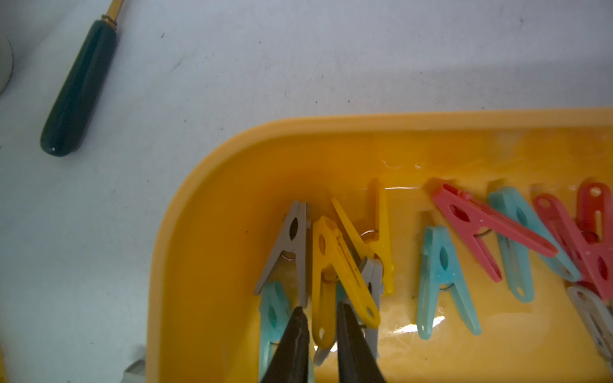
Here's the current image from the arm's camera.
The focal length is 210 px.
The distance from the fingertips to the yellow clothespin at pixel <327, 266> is 0.02 m.
